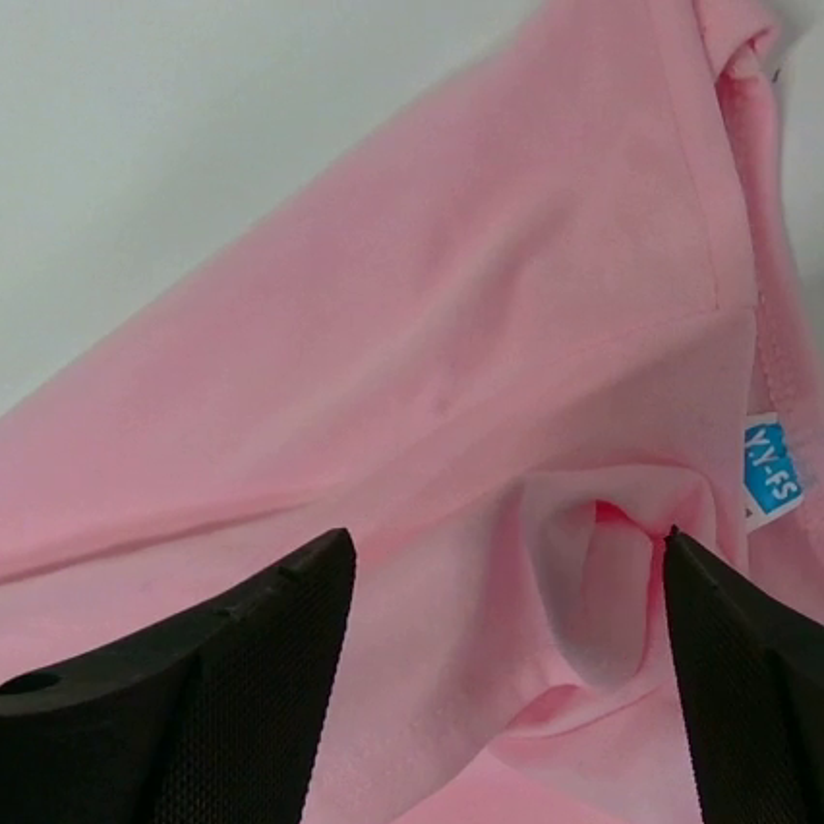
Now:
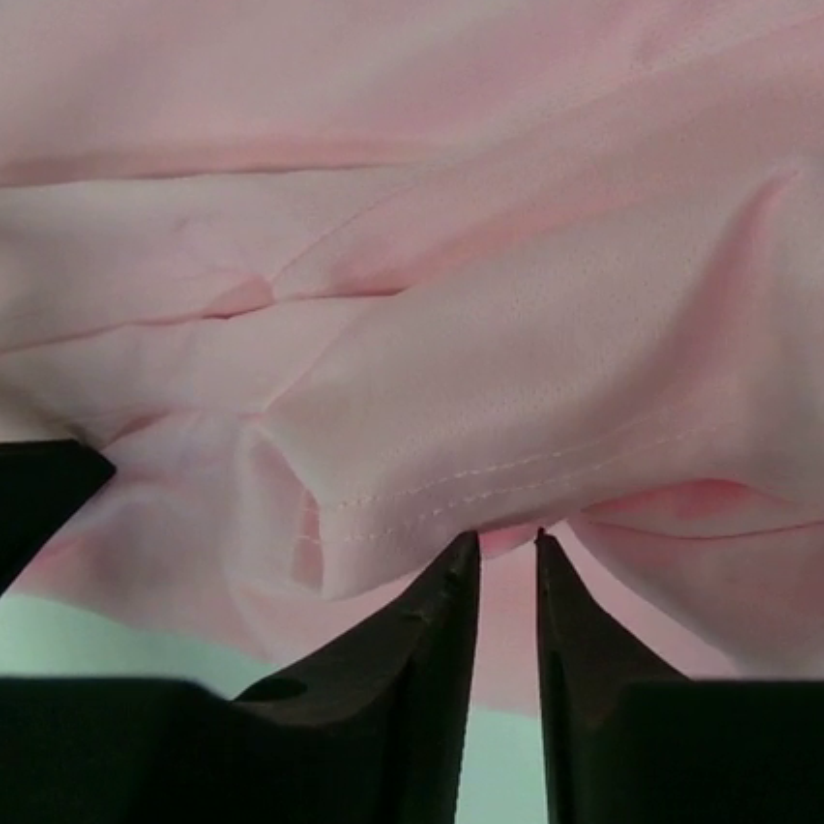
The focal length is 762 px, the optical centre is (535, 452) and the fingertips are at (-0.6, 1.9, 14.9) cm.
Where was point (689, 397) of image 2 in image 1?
[513, 639]
